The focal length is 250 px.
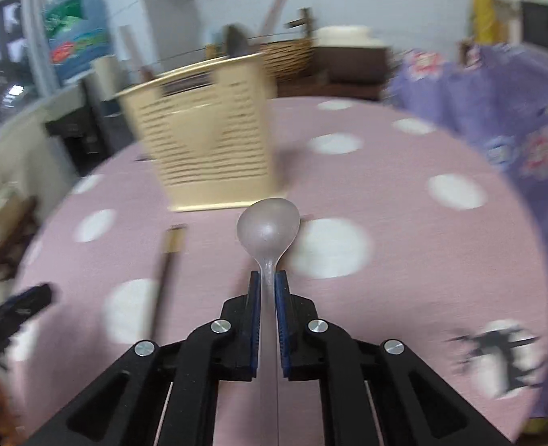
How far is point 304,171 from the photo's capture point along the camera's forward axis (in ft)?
1.007

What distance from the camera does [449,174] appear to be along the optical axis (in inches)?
10.37

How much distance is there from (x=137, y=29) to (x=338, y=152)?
0.956 meters

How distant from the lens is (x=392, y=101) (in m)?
0.619

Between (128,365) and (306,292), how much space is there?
148 millimetres

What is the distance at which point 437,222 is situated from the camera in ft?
0.696

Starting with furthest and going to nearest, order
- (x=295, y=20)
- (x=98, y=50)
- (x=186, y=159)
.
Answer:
1. (x=295, y=20)
2. (x=98, y=50)
3. (x=186, y=159)

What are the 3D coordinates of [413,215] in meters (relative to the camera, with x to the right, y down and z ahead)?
(0.142, -0.007, 0.224)

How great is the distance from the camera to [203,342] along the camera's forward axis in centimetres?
6.7

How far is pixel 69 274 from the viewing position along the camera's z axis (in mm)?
228

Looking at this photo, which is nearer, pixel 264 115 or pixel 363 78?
pixel 264 115

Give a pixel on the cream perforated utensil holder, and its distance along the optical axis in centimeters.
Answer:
(211,149), 22.4 centimeters

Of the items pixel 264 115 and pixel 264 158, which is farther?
pixel 264 158

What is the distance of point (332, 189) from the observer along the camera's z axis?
27.3 cm

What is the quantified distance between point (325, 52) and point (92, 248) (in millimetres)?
729

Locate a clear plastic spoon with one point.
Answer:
(269, 225)

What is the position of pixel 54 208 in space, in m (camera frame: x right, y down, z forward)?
(-0.981, -0.055, 0.778)

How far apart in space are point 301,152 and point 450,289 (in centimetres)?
26.4

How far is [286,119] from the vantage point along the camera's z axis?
18.04 inches
